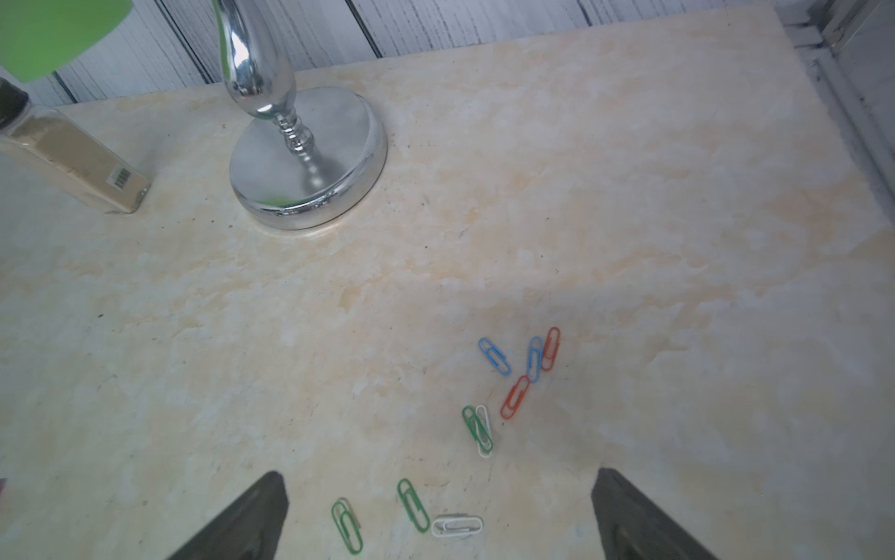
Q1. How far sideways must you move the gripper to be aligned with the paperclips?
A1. 2.1 centimetres to the right

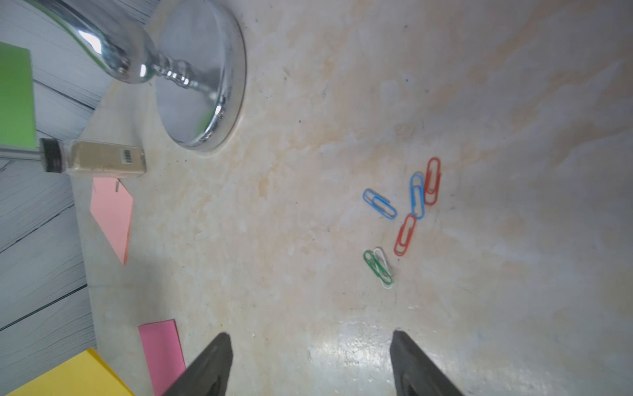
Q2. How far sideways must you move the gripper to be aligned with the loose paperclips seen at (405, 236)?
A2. 6.3 centimetres to the right

